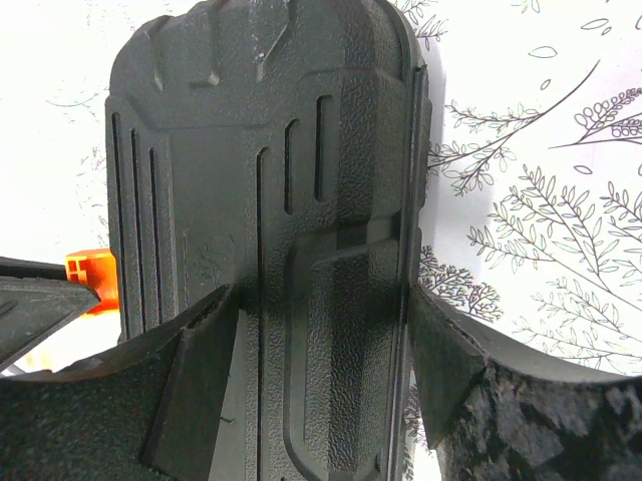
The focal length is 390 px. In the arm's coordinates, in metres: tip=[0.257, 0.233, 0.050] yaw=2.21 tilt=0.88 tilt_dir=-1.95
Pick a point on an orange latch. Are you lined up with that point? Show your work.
Orange latch: pixel (90, 268)
Spot straight below the gripper: (322, 294)
Error right in the image ~ -0.132 m
Error up in the image ~ -0.002 m
Image right, in the arm's axes = (cos(yaw), sin(yaw)) = (cos(2.21), sin(2.21)) = (-0.597, 0.803)
Image up, in the arm's axes = (-sin(yaw), cos(yaw)) = (-0.803, -0.597)
Move = error right * image right + error up * image up = -0.132 * (-0.597, 0.803) + (-0.002) * (-0.803, -0.597) = (0.080, -0.105) m
Target = tip + move = (0.257, 0.233) + (0.080, -0.105) = (0.337, 0.128) m
Distance to move = sqrt(0.080**2 + (-0.105)**2) = 0.132 m
Lined up (within 0.02 m)? 0.132 >= 0.02, so no
